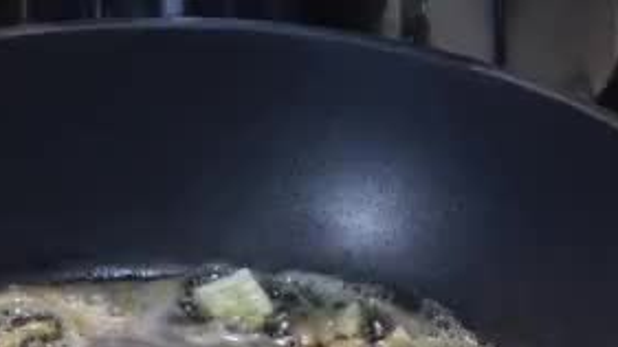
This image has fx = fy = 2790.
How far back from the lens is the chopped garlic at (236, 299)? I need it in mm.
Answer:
Roughly 824 millimetres from the viewpoint.
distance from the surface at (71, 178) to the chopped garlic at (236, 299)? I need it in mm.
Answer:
Looks like 63 millimetres.
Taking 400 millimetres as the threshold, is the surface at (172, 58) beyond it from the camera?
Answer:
Yes
